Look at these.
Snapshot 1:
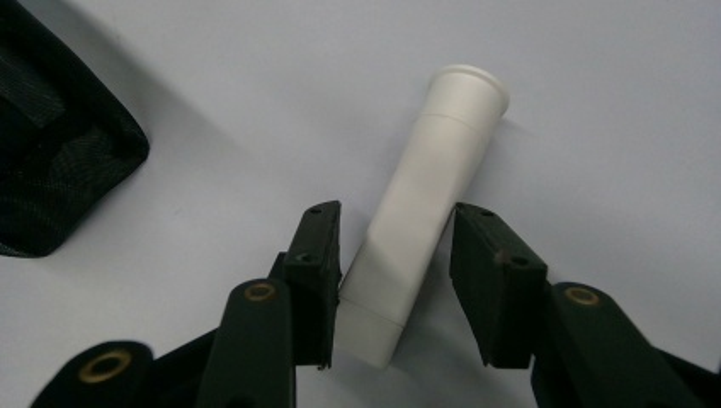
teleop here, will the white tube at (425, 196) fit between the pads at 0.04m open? yes
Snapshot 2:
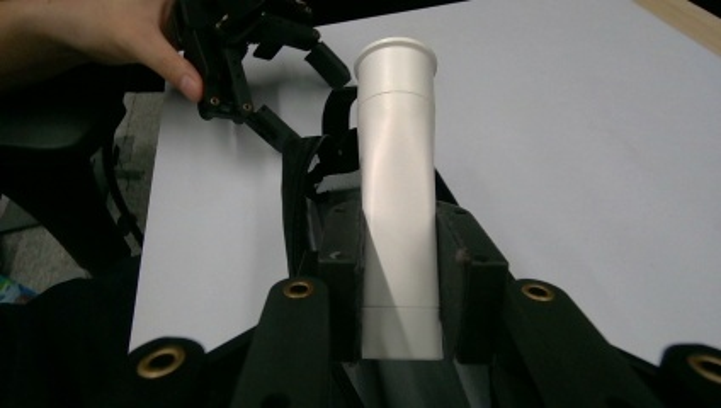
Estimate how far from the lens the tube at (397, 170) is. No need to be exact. About 0.10m.
